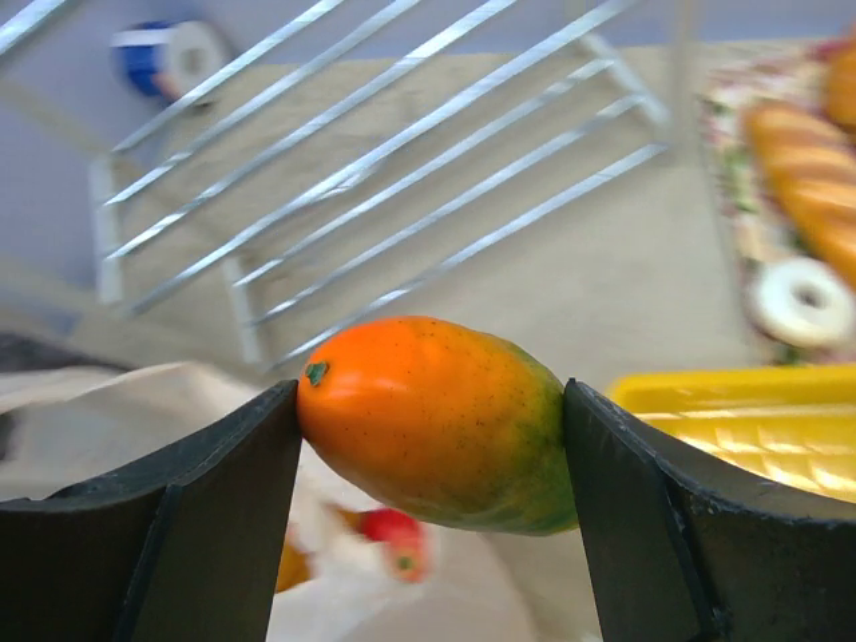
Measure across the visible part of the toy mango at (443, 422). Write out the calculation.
Actual size ≈ 6.9 cm
Endpoints: (299, 410), (562, 433)
Apparent size = √((562 - 299)² + (433 - 410)²) = 264 px
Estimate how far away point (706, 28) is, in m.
0.496
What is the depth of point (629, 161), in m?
0.487
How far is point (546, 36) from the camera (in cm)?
55.9
